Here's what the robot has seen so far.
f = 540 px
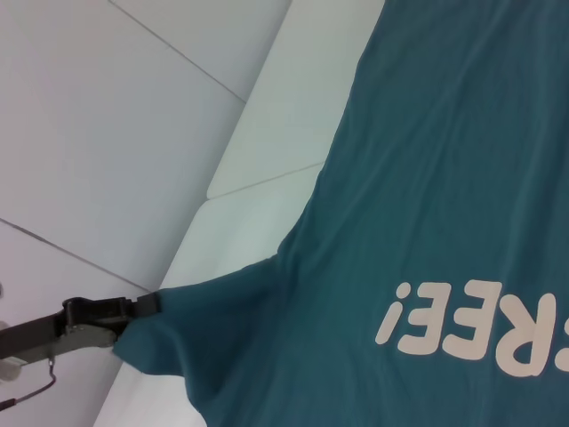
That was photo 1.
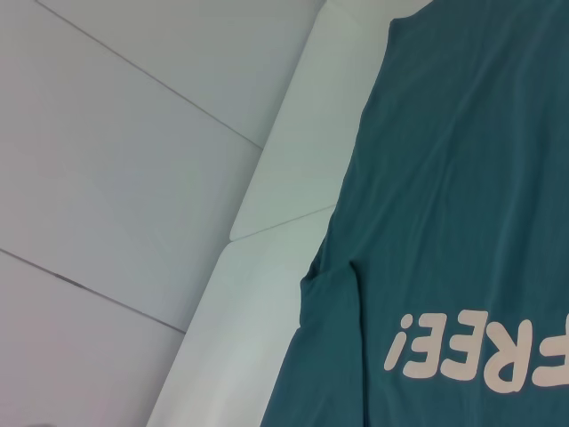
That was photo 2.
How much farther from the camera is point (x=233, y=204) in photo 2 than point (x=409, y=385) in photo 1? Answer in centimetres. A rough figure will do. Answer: 65 centimeters
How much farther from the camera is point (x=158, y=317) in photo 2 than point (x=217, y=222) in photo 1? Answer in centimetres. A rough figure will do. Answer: 13 centimeters
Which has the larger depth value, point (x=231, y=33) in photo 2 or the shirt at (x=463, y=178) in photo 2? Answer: point (x=231, y=33) in photo 2
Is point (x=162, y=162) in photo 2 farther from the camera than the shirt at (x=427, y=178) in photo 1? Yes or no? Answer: yes
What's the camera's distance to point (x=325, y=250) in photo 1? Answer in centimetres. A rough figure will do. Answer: ~51 centimeters
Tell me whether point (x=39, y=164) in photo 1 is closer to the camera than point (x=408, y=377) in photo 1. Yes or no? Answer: no
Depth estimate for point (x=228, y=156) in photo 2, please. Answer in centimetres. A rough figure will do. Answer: ~102 centimeters
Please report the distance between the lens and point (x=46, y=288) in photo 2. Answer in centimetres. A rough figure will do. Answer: ~83 centimeters
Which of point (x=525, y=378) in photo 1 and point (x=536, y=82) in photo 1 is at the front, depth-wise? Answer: point (x=525, y=378) in photo 1
